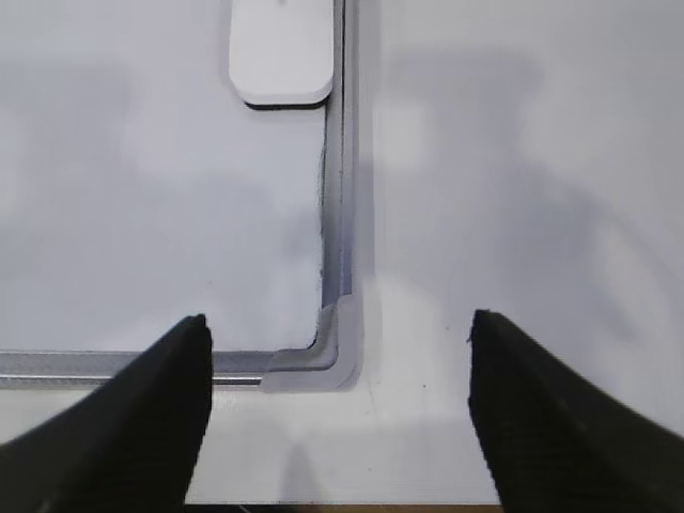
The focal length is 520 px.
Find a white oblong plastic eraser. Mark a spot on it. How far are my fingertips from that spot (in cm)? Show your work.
Where the fingertips would meet: pixel (339, 347), depth ≈ 12.1 cm
White oblong plastic eraser: pixel (282, 49), depth ≈ 30.9 cm
Forward = object depth - fingertip depth = 30.9 - 12.1 = 18.8 cm
Right of the fingertips ≈ -3.5 cm
Down from the fingertips ≈ -13.5 cm
Total distance = √(forward² + right² + down²) = √(18.8² + (-3.5)² + (-13.5)²) = 23.4 cm
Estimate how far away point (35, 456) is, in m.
0.07
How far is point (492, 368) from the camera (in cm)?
10.6
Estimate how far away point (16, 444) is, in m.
0.07
